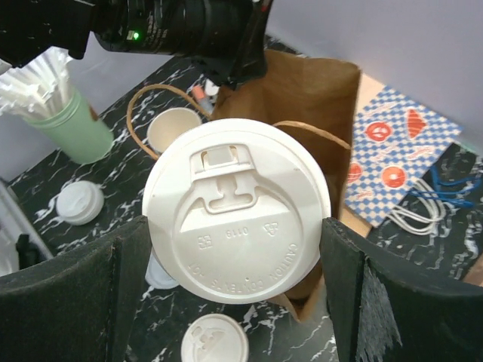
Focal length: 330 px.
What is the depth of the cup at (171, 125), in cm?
53.8
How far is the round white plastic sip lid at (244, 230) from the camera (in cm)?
14.8
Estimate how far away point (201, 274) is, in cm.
14.8
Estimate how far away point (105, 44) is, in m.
0.235
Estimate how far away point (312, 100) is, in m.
0.396
